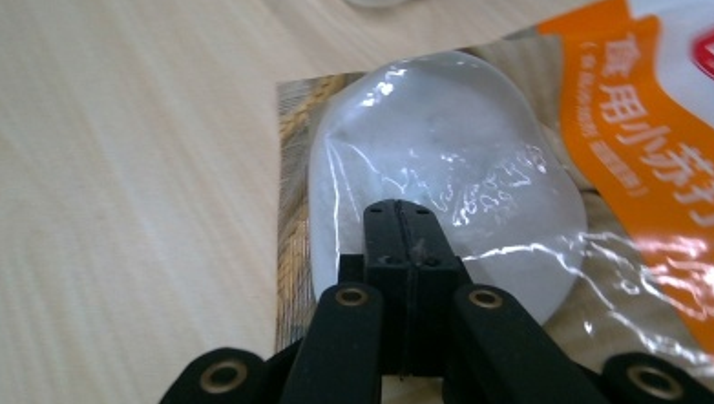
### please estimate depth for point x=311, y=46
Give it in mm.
173 mm

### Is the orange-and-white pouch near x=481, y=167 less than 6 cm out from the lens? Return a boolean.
False

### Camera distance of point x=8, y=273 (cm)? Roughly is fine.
14 cm

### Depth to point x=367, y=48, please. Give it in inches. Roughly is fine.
7 in

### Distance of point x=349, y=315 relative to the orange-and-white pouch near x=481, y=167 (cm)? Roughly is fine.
8 cm

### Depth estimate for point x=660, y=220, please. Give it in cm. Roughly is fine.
14 cm

